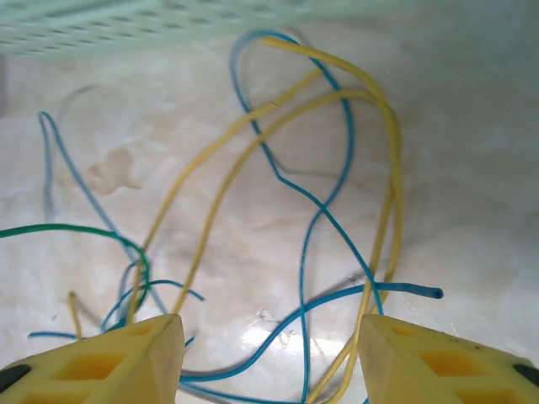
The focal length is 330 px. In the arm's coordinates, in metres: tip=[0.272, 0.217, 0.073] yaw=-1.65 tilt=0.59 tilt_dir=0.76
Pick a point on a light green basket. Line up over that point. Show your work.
Light green basket: pixel (38, 29)
Going straight down, the gripper lands at: (333, 274)
Offset right in the image ~ -0.123 m
Offset up in the image ~ 0.113 m
Image right, in the arm's axes = (cos(yaw), sin(yaw)) = (cos(-1.65), sin(-1.65)) = (-0.079, -0.997)
Image up, in the arm's axes = (-sin(yaw), cos(yaw)) = (0.997, -0.079)
Move = offset right * image right + offset up * image up = -0.123 * (-0.079, -0.997) + 0.113 * (0.997, -0.079) = (0.122, 0.114) m
Goal = tip + move = (0.272, 0.217) + (0.122, 0.114) = (0.394, 0.331) m
Distance to move = sqrt(0.122**2 + 0.114**2) = 0.167 m
Already lined up (within 0.02 m)? 0.167 >= 0.02, so no
